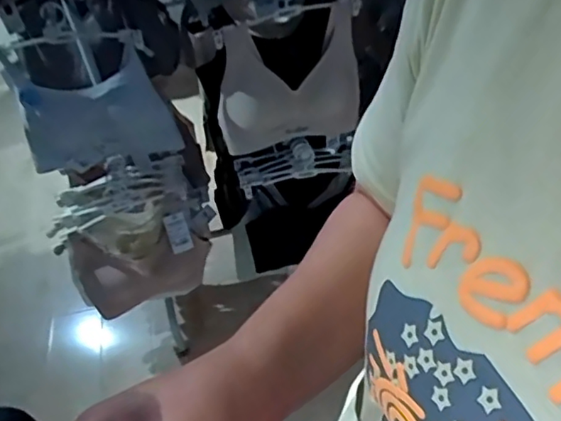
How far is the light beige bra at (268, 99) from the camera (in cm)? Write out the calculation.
Opposite edges: (334, 4), (334, 137)
Physical size: about 25.6 cm
Size in the image = 137 - 4 = 133 px
Focal length: about 570 px
Depth = focal length * physical size / size in the image = 570 * 25.6 / 133 = 109.7 cm
